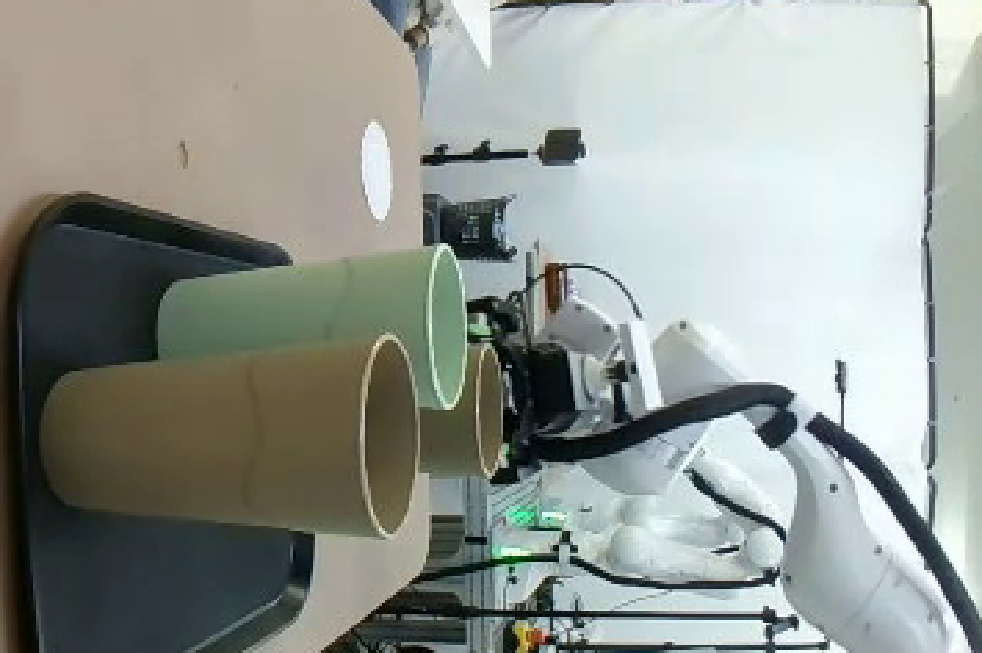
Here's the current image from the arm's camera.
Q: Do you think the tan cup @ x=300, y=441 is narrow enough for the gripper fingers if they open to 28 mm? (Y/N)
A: N
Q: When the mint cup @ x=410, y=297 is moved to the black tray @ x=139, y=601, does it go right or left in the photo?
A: left
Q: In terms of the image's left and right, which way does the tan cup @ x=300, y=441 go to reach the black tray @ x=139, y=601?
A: left
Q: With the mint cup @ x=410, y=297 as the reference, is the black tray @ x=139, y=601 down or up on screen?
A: down
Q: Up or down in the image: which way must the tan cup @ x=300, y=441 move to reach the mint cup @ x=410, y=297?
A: up
